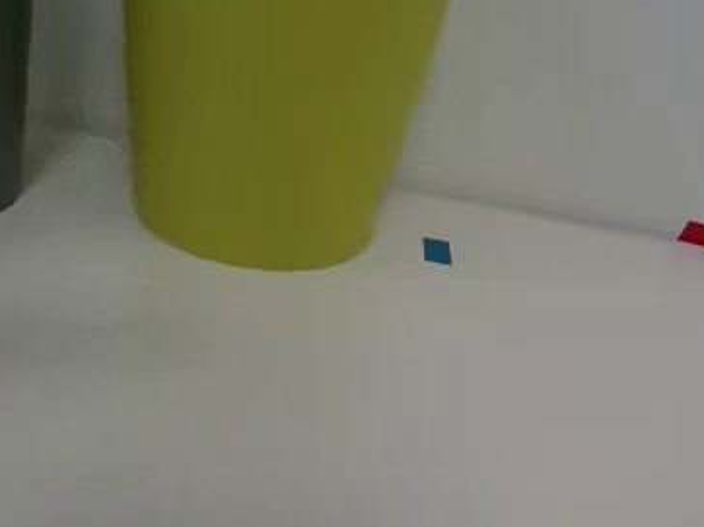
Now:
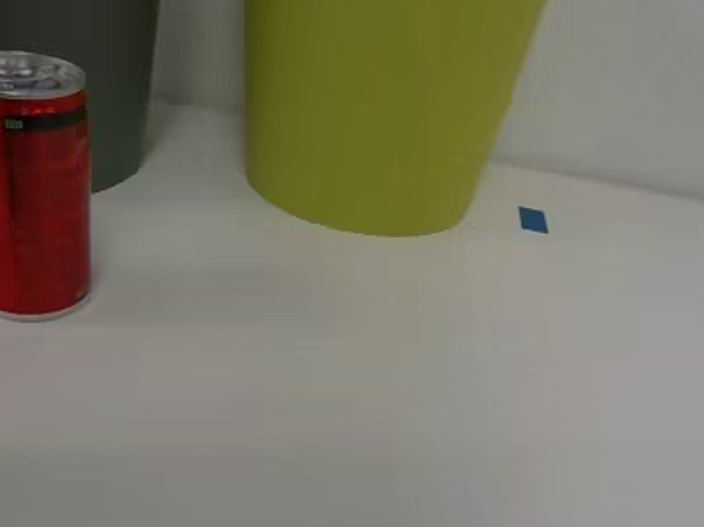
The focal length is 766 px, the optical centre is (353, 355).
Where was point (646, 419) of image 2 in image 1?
[544, 463]
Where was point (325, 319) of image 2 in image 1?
[206, 363]
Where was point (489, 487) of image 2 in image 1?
out of view
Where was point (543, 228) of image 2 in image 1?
[447, 259]
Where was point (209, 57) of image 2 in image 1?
[100, 81]
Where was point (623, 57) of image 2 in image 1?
[527, 85]
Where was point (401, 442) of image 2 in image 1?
[277, 500]
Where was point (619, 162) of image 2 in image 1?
[528, 190]
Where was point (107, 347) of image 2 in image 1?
out of view
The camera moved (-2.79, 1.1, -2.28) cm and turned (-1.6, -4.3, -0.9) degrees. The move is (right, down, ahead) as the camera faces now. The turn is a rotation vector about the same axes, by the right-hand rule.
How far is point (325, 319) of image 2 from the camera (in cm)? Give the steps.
In image 1: (206, 363)
Lens distortion: small
Corrected for the turn = (206, 363) rotated by (1.6, 4.3, 0.9) degrees = (265, 340)
Disparity in x = 265 - 325 = -60 px
Pixels from centre = 265 - 353 = -88 px
Depth = (focal length × move right - pixels from centre × move ahead) / disparity = (766 × (-2.79) - (-88) × (-2.28)) / (-60) = (-2137.14 - 200.64) / (-60) = -2337.78 / (-60) = 39.0 cm
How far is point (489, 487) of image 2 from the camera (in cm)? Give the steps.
In image 1: out of view, so can't triangulate
Depth by eye ≈ 30.6 cm
